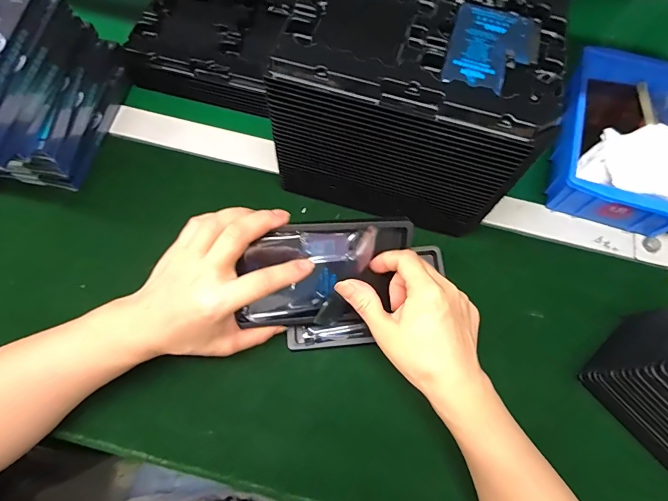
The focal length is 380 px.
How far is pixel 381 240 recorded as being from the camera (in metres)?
0.35

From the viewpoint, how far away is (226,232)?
0.925 feet

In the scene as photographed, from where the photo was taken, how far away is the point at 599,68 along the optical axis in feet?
1.43

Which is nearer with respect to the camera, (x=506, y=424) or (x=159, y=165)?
(x=506, y=424)

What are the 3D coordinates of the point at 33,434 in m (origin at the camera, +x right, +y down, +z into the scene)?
(-0.238, 0.146, 0.308)

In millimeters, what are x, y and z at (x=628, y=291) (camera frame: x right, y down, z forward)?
(309, 43, 389)

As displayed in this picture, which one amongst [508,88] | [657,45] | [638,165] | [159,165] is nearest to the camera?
[508,88]

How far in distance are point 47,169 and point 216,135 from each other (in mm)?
169

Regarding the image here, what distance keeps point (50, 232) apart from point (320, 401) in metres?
0.34

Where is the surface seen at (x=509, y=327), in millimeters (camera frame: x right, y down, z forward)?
(176, 78, 374)

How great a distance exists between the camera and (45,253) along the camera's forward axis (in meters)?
0.41

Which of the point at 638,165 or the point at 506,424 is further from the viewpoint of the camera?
the point at 638,165

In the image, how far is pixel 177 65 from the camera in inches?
17.21

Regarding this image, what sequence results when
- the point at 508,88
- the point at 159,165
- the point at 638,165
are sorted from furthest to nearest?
the point at 159,165 → the point at 638,165 → the point at 508,88

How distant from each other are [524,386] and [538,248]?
0.15 metres

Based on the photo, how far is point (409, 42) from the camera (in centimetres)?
29.5

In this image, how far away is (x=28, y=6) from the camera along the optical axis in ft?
1.11

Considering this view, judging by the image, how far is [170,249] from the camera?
1.006ft

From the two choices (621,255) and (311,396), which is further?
(621,255)

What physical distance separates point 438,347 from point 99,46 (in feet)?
1.55

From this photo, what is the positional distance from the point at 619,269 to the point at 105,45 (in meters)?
0.62

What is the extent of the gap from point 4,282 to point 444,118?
448 millimetres

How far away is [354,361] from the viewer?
0.35 meters
